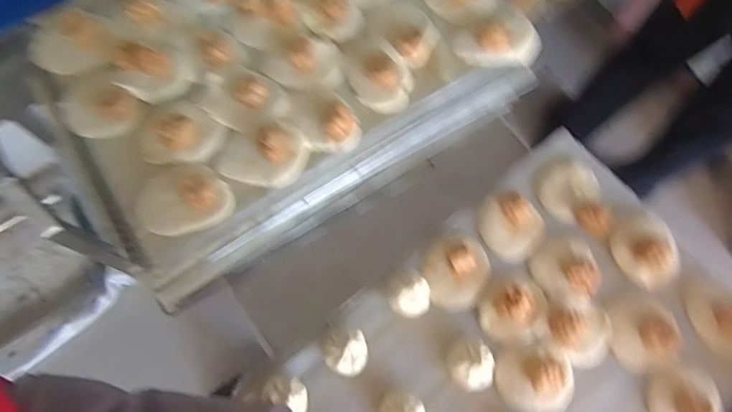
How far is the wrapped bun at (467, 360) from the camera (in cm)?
56.5
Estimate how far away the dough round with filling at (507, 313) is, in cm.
59.1
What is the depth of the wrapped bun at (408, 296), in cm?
59.1
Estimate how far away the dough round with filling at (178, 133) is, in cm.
59.1
